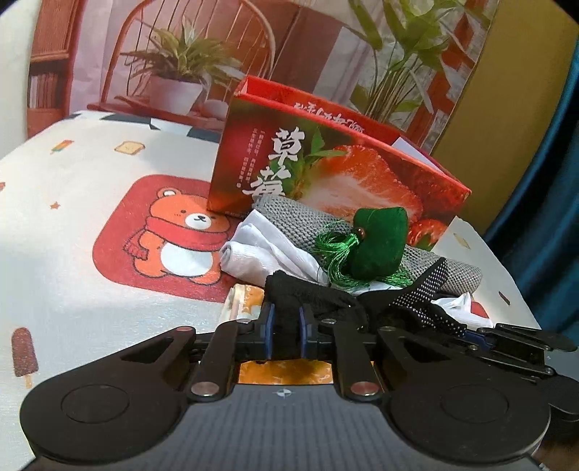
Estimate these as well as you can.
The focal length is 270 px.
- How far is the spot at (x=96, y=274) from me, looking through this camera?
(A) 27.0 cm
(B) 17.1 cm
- (B)
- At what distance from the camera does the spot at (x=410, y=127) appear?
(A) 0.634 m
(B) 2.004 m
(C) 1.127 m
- (A)
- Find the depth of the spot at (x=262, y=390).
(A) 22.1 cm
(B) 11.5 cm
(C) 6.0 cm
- (C)
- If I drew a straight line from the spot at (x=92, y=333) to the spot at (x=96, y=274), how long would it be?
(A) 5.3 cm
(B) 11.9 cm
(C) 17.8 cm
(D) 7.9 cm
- (A)
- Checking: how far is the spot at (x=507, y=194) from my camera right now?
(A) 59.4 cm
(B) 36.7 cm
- (A)
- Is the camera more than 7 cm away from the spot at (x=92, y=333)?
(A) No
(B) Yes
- (B)
